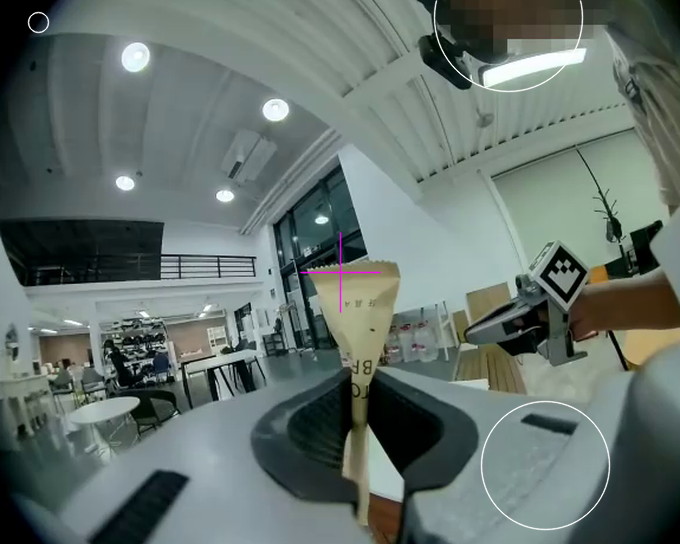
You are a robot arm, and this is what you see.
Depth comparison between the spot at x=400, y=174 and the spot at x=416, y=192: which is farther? The spot at x=416, y=192, I'd say.
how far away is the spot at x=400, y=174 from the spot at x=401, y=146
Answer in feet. It's about 1.2 ft.
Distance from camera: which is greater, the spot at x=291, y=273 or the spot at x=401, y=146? I'd go with the spot at x=291, y=273.
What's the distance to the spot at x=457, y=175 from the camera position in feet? Estimated at 7.4 ft.
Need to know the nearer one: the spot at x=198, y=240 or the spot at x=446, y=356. The nearer one is the spot at x=446, y=356.
